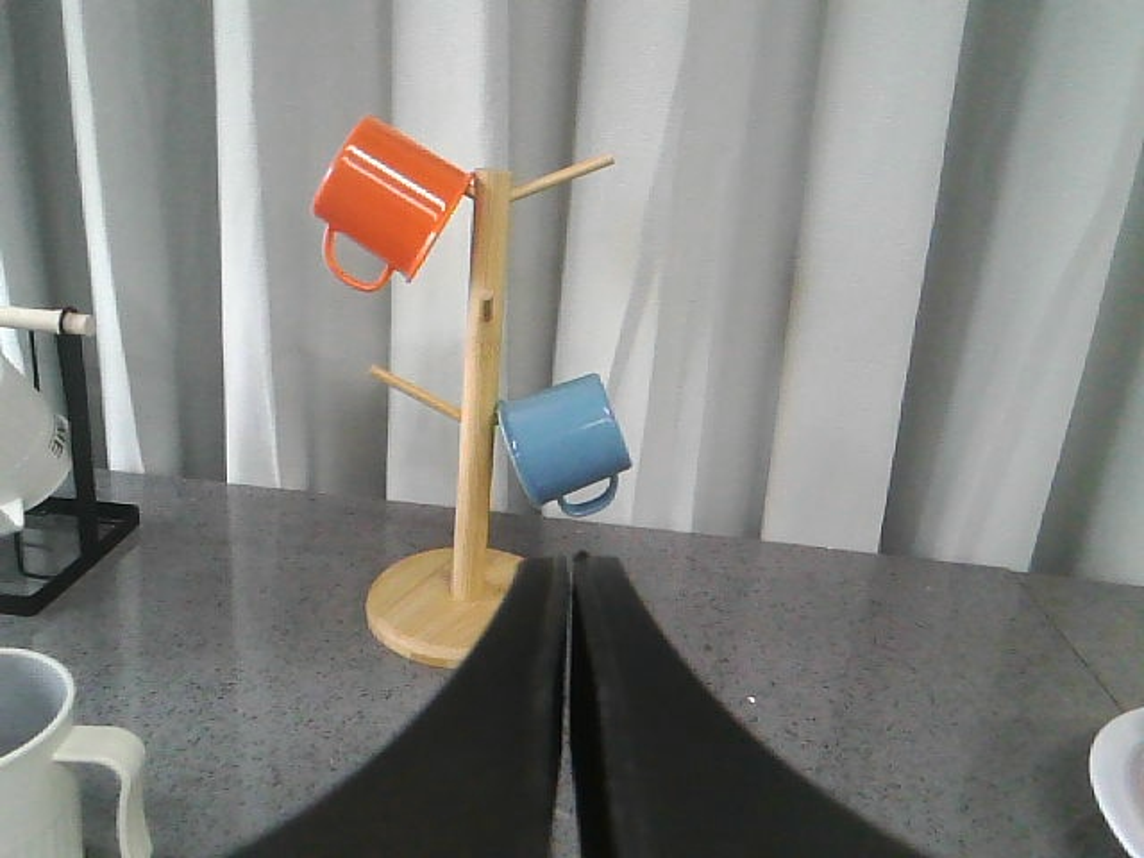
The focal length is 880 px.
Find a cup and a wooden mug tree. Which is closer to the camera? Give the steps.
Cup: pixel (562, 433), depth ~ 52.9 cm
Wooden mug tree: pixel (435, 599), depth ~ 58.5 cm
Compare the depths: 52.9 < 58.5
Closer: cup
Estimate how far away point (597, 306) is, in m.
0.665
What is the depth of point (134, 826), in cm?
34.9
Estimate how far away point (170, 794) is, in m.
0.427
